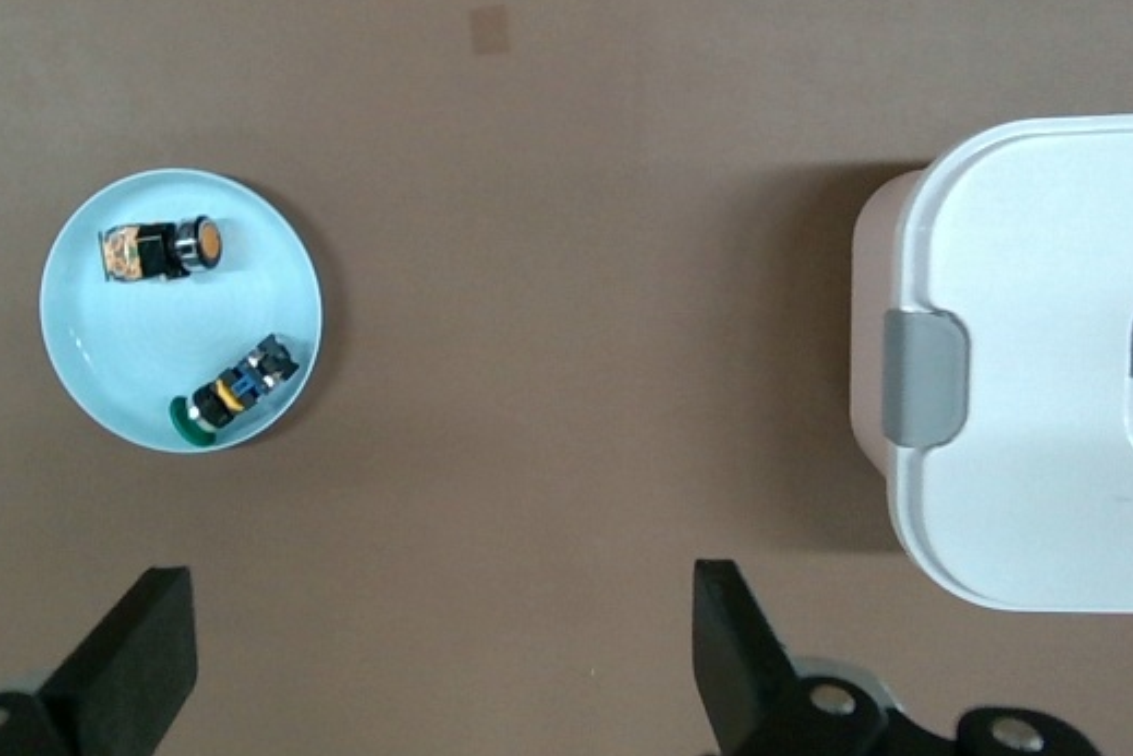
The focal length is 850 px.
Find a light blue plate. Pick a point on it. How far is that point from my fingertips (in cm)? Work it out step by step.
Where the fingertips would meet: pixel (449, 578), depth ≈ 16.4 cm
Light blue plate: pixel (134, 346), depth ≈ 56.9 cm
Forward = object depth - fingertip depth = 56.9 - 16.4 = 40.5 cm
Right of the fingertips ≈ -23.8 cm
Down from the fingertips ≈ -0.3 cm
Total distance = sqrt(forward^2 + right^2 + down^2) = sqrt(40.5^2 + (-23.8)^2 + (-0.3)^2) = 47.0 cm
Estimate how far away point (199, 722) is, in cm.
59.2
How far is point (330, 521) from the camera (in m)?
0.574
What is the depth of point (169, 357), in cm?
56.8
